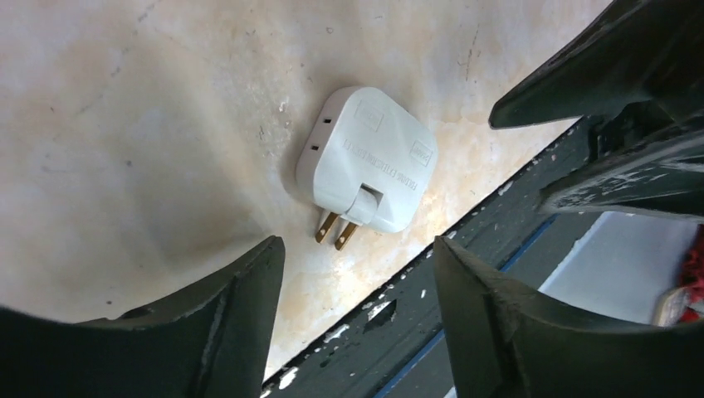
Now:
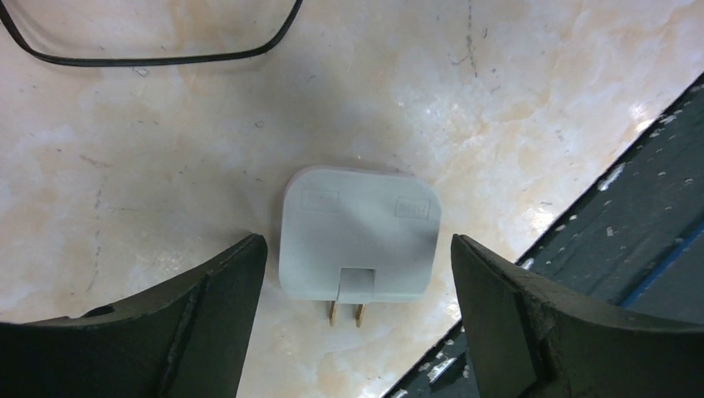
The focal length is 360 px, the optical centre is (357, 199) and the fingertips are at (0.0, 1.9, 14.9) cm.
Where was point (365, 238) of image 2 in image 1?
[386, 163]
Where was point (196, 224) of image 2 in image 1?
[239, 93]
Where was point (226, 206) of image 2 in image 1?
[274, 88]
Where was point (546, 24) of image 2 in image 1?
[505, 68]
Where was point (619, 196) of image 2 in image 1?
[505, 203]
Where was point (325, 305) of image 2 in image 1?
[317, 222]
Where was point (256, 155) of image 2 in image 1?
[316, 56]
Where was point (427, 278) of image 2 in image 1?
[411, 216]
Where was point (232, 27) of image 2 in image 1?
out of view
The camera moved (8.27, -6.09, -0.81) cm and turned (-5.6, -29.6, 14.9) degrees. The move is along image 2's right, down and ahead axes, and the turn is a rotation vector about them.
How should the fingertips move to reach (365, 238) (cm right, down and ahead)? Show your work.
Same point in image 1: (386, 163)
Lens distortion: small
Without the rotation = (386, 163) rotated by (5.6, 29.6, -14.9) degrees = (583, 80)
Shift in x = 583 - 365 = 218 px
Pixels from centre = 583 - 357 = 226 px
Depth = (focal length * move right - pixels from centre * move ahead) / shift = (360 * 8.27 - 226 * (-0.81)) / 218 = (2977.2 - (-183.06)) / 218 = 3160.26 / 218 = 14.5 cm
Right of the camera = (x - centre x) * depth / focal length = (365 - 357) * 14.5 / 360 = 0.3 cm
Down from the camera = (y - centre y) * depth / focal length = (238 - 199) * 14.5 / 360 = 1.6 cm
From the fingertips = (right, down, depth) - fingertips = (0.3, 1.6, 14.5) - (0.0, 1.9, 14.9) = (0.3, -0.3, -0.4) cm
Would closing now pinch that exact spot? yes
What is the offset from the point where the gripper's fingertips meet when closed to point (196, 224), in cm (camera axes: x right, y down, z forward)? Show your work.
Same point in image 1: (239, 93)
Lens distortion: small
Without the rotation = (239, 93) rotated by (5.6, 29.6, -14.9) degrees = (400, 69)
Shift in x = 400 - 196 = 204 px
Pixels from centre = 400 - 357 = 43 px
Depth = (focal length * move right - pixels from centre * move ahead) / shift = (360 * 8.27 - 43 * (-0.81)) / 204 = (2977.2 - (-34.83)) / 204 = 3012.03 / 204 = 14.8 cm
Right of the camera = (x - centre x) * depth / focal length = (196 - 357) * 14.8 / 360 = -6.6 cm
Down from the camera = (y - centre y) * depth / focal length = (224 - 199) * 14.8 / 360 = 1.0 cm
From the fingertips = (right, down, depth) - fingertips = (-6.6, 1.0, 14.8) - (0.0, 1.9, 14.9) = (-6.6, -0.9, -0.1) cm
Would closing now pinch that exact spot? no
